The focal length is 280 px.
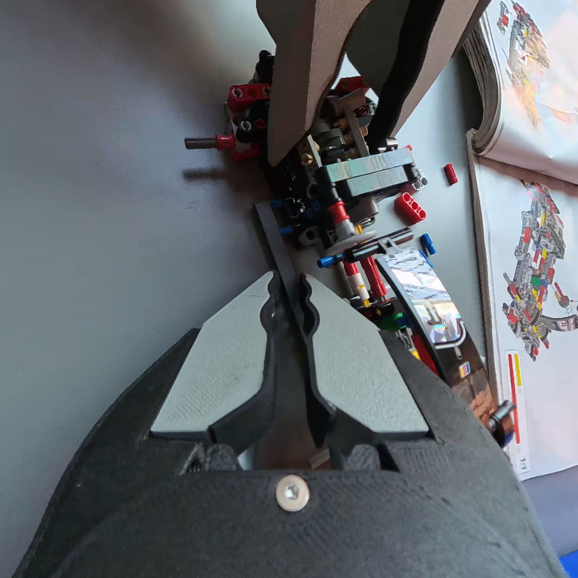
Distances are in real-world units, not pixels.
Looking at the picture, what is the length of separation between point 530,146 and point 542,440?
9.02 inches

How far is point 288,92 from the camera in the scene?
116 mm

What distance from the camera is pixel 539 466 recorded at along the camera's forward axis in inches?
7.78

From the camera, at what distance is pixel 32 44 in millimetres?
132

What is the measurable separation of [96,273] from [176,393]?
84 mm

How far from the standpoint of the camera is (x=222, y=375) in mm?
77

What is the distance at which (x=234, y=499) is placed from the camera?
0.154 ft

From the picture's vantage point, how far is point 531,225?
0.24 m

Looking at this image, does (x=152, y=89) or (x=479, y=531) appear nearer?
(x=479, y=531)

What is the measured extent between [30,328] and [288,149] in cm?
13.4

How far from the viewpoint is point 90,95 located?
13.7 centimetres

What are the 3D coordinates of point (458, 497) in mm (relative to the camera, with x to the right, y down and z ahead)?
(32, 40, 50)

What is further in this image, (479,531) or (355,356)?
(355,356)

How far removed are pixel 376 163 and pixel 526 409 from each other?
0.22 m

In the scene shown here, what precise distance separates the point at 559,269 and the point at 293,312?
25.5cm

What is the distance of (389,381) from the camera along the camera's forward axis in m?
0.07

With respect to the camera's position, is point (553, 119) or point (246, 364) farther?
point (553, 119)

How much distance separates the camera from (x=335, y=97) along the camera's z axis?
0.15 m

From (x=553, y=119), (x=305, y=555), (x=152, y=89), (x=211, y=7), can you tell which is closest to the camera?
(x=305, y=555)

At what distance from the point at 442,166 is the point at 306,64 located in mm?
160

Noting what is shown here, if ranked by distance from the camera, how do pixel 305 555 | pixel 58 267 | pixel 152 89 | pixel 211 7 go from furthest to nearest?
pixel 211 7 → pixel 152 89 → pixel 58 267 → pixel 305 555

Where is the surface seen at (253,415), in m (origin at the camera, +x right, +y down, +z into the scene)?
(-0.009, 0.032, 0.068)

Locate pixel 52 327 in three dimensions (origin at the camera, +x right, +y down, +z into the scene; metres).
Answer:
(-0.098, 0.017, 0.115)
